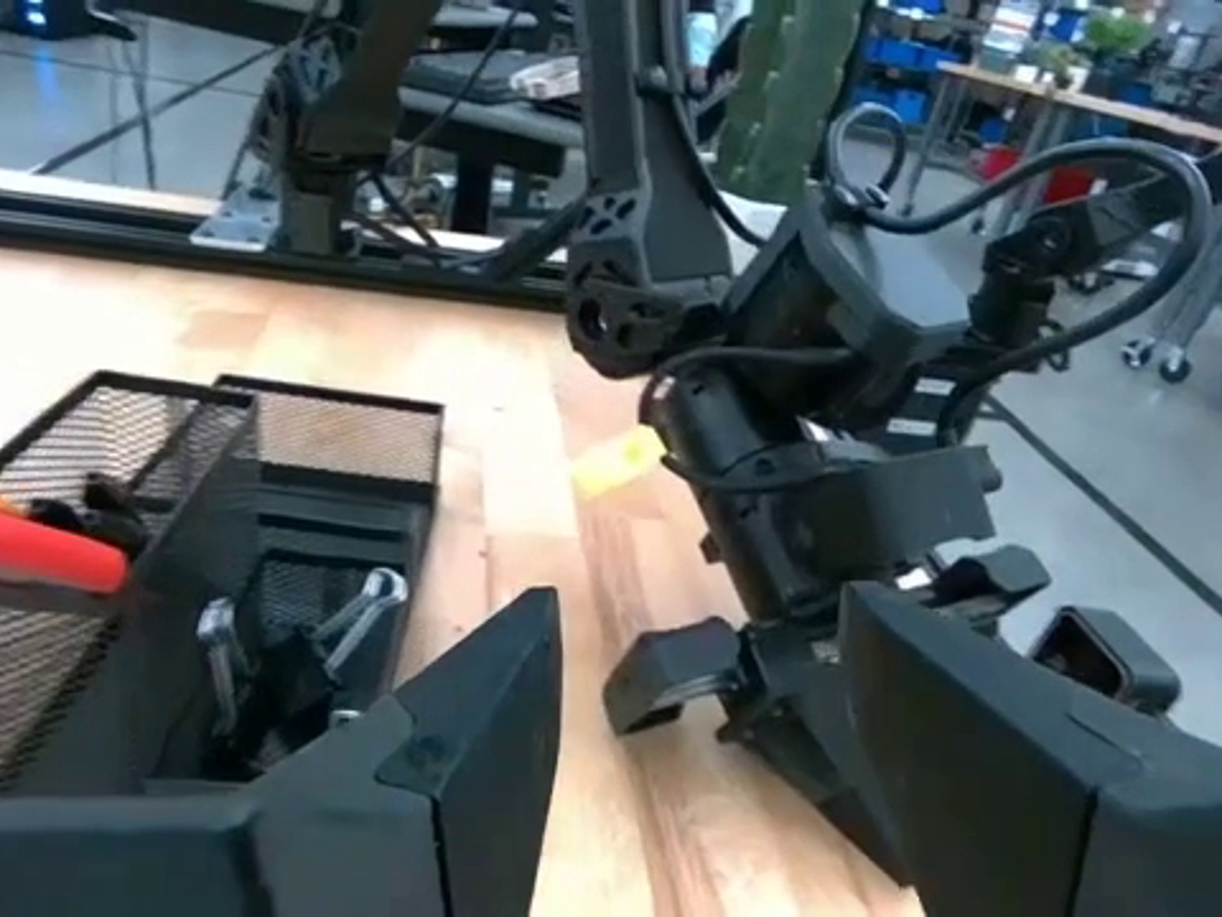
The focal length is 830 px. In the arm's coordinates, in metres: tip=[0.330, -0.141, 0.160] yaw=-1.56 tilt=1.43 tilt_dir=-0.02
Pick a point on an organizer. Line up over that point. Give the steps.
Organizer: pixel (49, 671)
Spot straight below the gripper: below the picture
Gap right in the picture ~ -0.124 m
Gap up in the picture ~ 0.055 m
Picture right, in the arm's axes = (cos(yaw), sin(yaw)) = (cos(-1.56), sin(-1.56)) = (0.011, -1.000)
Picture up, in the arm's axes = (-sin(yaw), cos(yaw)) = (1.000, 0.011)
Move = gap right * picture right + gap up * picture up = -0.124 * (0.011, -1.000) + 0.055 * (1.000, 0.011) = (0.054, 0.125) m
Target = tip + move = (0.330, -0.141) + (0.054, 0.125) = (0.384, -0.016) m
Distance to move = sqrt(0.054**2 + 0.125**2) = 0.136 m
Lined up before moving (within 0.02 m)? 0.136 >= 0.02, so no
